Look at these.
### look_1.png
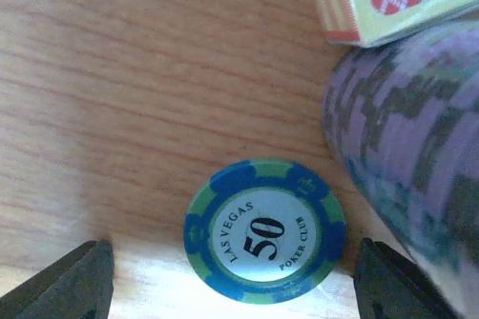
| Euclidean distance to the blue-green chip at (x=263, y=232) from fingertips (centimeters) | 1.1 |
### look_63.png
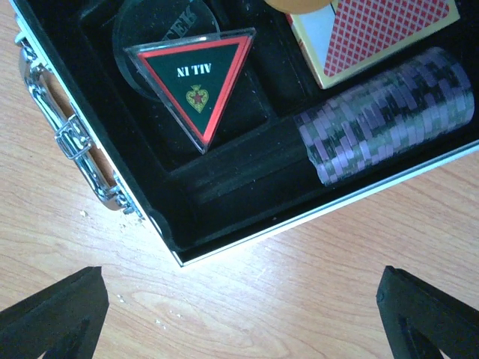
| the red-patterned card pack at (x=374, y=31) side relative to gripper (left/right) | right |
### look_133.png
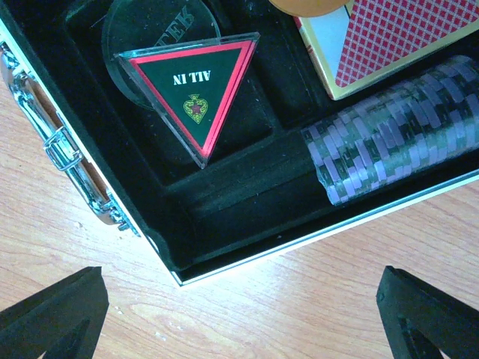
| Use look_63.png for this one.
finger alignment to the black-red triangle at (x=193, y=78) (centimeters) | 2.8 left; 5.2 up |
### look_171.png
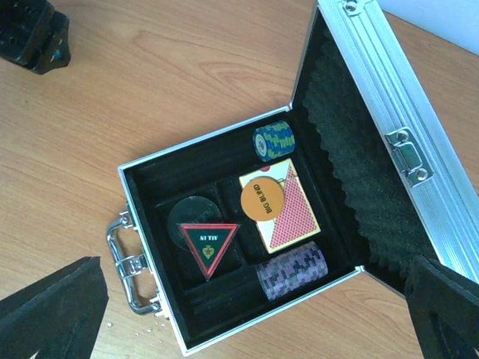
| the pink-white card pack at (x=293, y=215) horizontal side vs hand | right |
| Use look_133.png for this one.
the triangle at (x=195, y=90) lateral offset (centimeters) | 2.4 left |
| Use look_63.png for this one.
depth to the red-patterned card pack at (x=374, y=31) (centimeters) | 13.4 |
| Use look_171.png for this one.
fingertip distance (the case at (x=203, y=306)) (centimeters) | 29.3 |
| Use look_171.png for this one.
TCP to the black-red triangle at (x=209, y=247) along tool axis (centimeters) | 20.6 |
